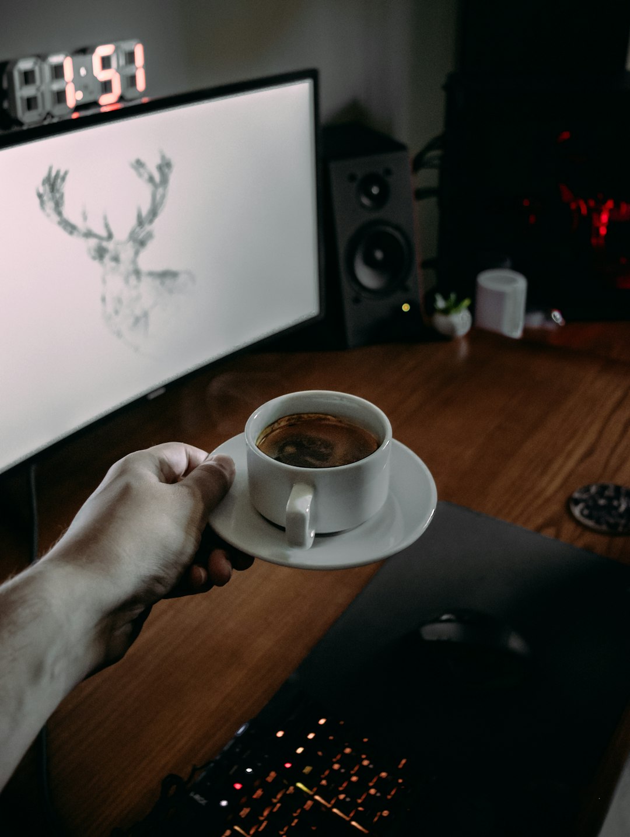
the computer mouse physical width = 5.7 cm
width across the white saucer = 15.0 cm
the white ceramic cup at (319, 484) width across = 9.8 cm
